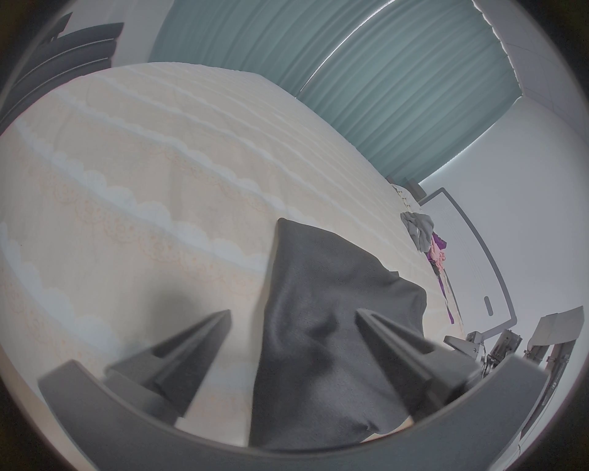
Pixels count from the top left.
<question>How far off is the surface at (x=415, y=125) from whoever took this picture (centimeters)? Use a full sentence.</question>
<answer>The range from the camera to the surface at (x=415, y=125) is 114.4 centimeters.</answer>
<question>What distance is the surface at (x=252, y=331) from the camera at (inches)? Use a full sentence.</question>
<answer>The depth of the surface at (x=252, y=331) is 3.6 inches.</answer>
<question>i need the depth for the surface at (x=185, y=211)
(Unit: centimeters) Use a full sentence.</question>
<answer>From the lens, the surface at (x=185, y=211) is about 10.1 centimeters away.</answer>
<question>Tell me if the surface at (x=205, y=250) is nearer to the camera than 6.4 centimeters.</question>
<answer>no</answer>
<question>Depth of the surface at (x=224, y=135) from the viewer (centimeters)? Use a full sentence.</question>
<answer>The surface at (x=224, y=135) is at a depth of 17.5 centimeters.</answer>
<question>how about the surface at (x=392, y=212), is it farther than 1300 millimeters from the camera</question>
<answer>no</answer>
